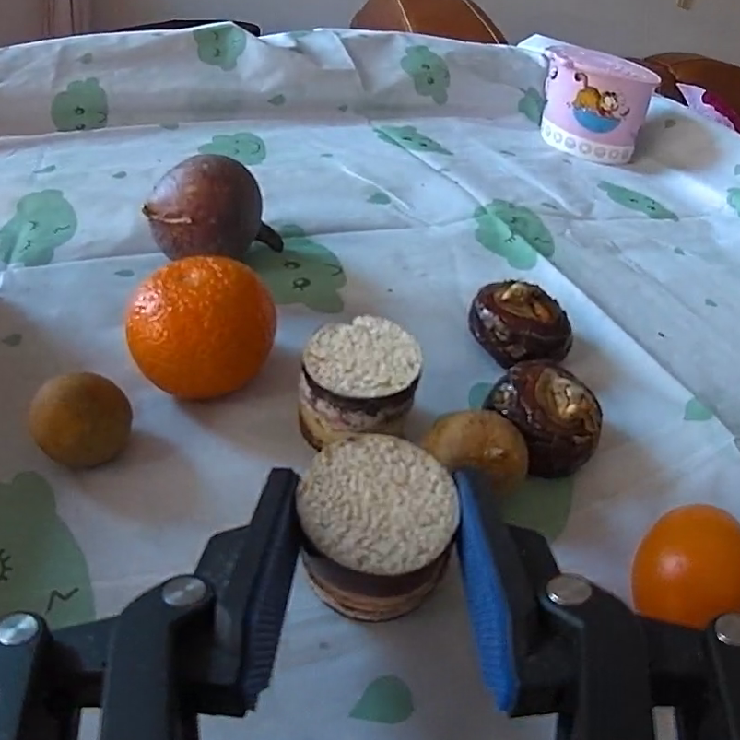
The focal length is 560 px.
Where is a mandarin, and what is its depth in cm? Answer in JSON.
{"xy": [200, 321], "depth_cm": 15.0}
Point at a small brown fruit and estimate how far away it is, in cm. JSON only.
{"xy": [77, 412], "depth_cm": 13.0}
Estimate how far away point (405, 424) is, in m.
0.156
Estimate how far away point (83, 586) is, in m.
0.111
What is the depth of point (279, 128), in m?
0.379
